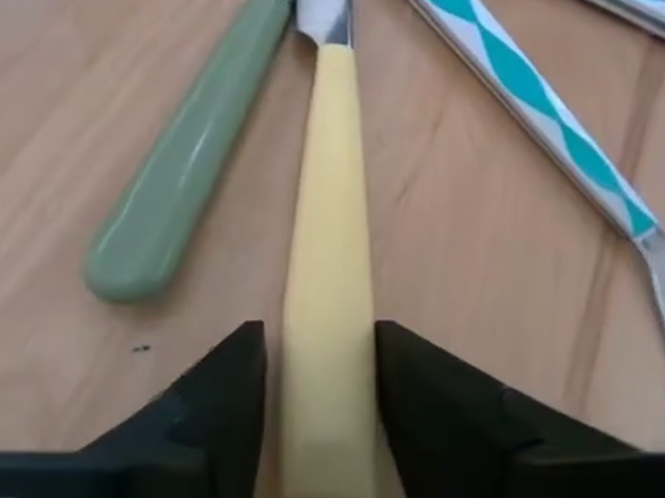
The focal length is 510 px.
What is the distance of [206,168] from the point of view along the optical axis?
0.116 m

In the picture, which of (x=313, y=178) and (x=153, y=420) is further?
(x=313, y=178)

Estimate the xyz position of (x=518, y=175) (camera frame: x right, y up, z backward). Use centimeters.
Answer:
(4.9, 2.0, -14.3)

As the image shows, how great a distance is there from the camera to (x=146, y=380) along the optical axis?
10.5 centimetres

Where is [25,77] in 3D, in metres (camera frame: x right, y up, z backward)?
(-0.084, 0.047, -0.130)

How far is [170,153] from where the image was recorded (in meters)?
0.115

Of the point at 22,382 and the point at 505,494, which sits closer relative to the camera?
the point at 505,494

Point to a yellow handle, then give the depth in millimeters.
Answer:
(327, 288), 108 millimeters

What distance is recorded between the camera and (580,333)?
128 millimetres

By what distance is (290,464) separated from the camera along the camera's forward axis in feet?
0.307

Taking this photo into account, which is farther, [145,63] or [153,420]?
[145,63]

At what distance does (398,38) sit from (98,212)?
10.1 cm

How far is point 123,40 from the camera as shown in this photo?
0.140 meters

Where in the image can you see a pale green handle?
[186,161]

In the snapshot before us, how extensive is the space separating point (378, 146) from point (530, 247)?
0.046 meters

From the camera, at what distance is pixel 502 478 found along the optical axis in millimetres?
59

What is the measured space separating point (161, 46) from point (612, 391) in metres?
0.146

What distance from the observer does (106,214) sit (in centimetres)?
11.9

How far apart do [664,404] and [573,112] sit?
8.1cm
